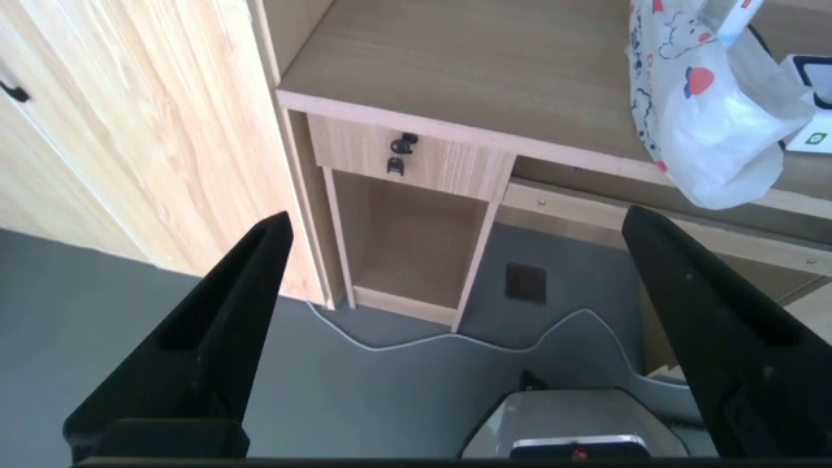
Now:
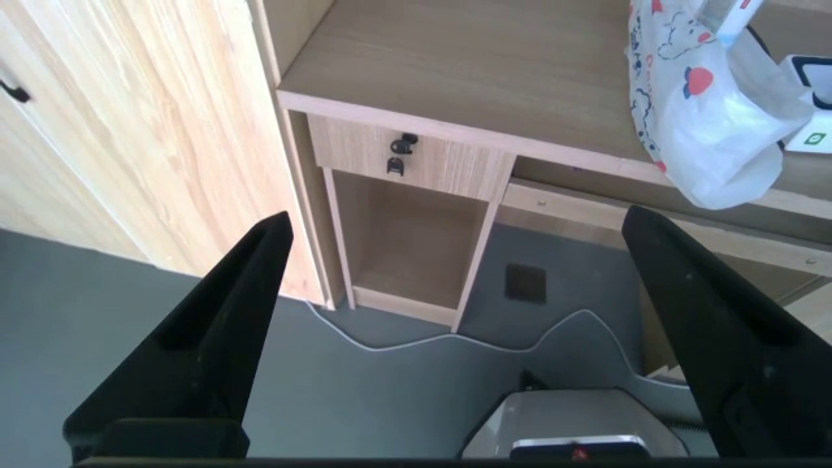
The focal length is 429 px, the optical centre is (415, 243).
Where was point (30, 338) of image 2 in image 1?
[30, 338]
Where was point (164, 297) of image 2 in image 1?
[164, 296]
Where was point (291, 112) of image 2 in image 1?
[291, 112]
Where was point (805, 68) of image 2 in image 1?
[806, 67]
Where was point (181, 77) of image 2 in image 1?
[180, 77]
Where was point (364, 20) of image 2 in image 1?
[364, 19]
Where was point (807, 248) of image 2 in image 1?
[808, 248]
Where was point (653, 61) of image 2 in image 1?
[653, 61]
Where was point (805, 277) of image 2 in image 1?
[806, 277]
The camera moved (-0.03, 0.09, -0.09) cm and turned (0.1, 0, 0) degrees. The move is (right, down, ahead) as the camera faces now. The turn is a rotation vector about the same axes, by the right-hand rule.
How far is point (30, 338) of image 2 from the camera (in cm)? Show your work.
In image 1: (30, 338)
Lens distortion: small
Corrected for the turn = (30, 338) rotated by (-0.1, 0, 0) degrees = (30, 339)
Disparity in y = 339 − 338 = 1 px, too small to triangulate
Depth by eye ≈ 102.4 cm
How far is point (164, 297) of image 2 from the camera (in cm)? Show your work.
In image 1: (164, 296)
Lens distortion: small
Corrected for the turn = (164, 296) rotated by (-0.1, 0, 0) degrees = (164, 297)
Disparity in x = 164 − 164 = 0 px, too small to triangulate
Depth by eye ≈ 110.1 cm
